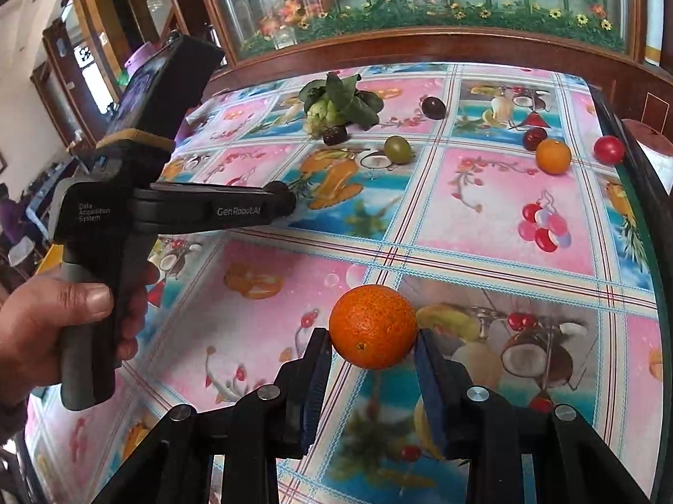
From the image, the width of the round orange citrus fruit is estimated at 0.04 m.
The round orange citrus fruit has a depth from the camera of 0.11 m.
